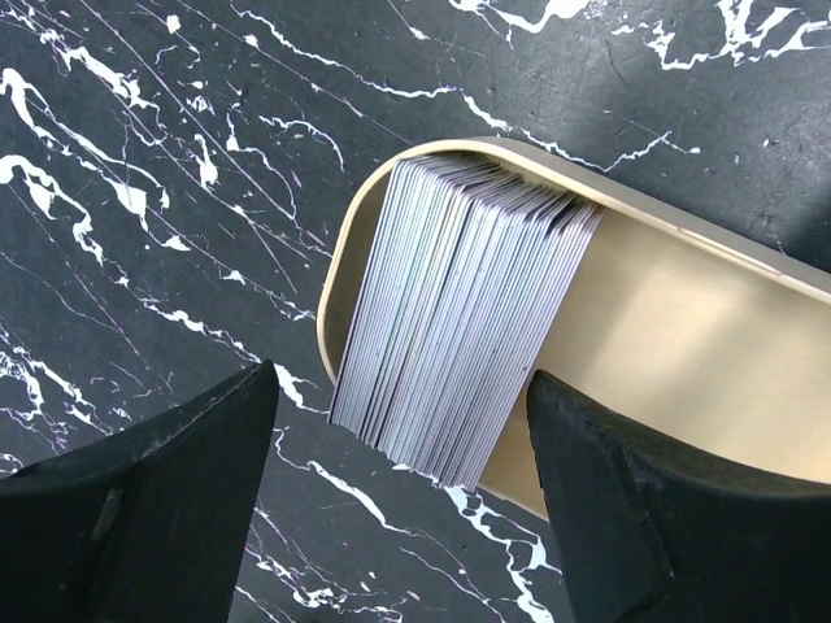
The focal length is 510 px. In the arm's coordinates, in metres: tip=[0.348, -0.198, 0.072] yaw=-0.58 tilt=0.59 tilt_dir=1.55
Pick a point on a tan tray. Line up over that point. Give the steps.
Tan tray: pixel (688, 327)
Where the gripper would land: (400, 379)
Error right in the picture ≈ 0.081 m
Error up in the picture ≈ 0.008 m
Picture right, in the arm's axes = (cos(yaw), sin(yaw)) = (cos(-0.58), sin(-0.58)) = (0.836, -0.548)
Picture up, in the arm's axes = (-sin(yaw), cos(yaw)) = (0.548, 0.836)
Move = error right * picture right + error up * picture up = 0.081 * (0.836, -0.548) + 0.008 * (0.548, 0.836) = (0.072, -0.038) m
Target = tip + move = (0.348, -0.198) + (0.072, -0.038) = (0.420, -0.236) m
Length of the move = sqrt(0.072^2 + (-0.038)^2) = 0.081 m
Lined up before the move (within 0.02 m)? 0.081 >= 0.02, so no
